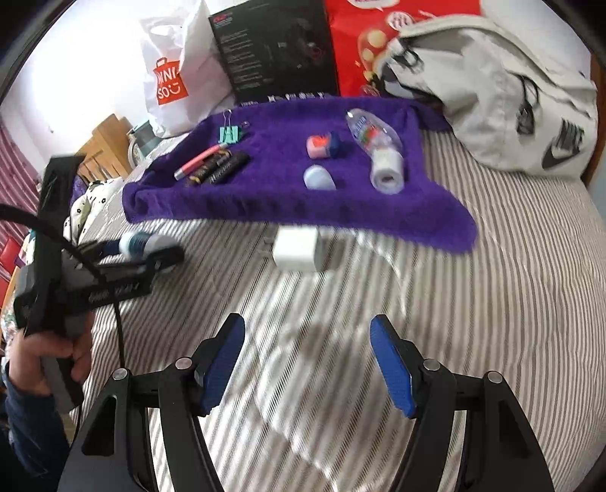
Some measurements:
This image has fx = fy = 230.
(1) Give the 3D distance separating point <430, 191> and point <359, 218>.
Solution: about 2.2 inches
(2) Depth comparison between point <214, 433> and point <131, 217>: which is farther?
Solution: point <131, 217>
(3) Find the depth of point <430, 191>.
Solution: about 5.4 inches
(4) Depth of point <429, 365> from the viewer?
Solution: about 2.8 inches
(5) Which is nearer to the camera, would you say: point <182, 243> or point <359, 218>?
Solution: point <359, 218>
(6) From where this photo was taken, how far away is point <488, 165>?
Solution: about 7.7 inches
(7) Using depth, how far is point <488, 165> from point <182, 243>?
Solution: about 13.9 inches
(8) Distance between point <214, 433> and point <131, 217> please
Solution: about 11.4 inches
